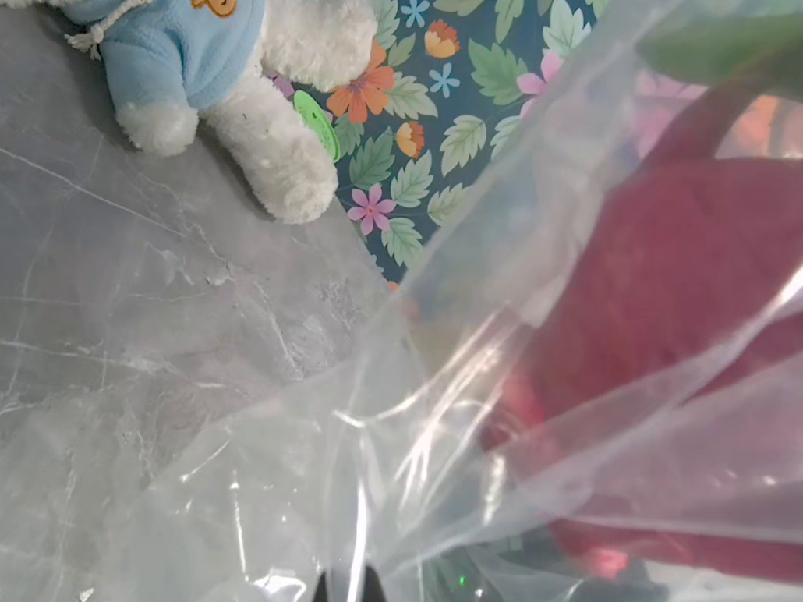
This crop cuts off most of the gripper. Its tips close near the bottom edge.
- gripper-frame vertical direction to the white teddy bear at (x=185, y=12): up
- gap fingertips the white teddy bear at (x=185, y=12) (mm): 331
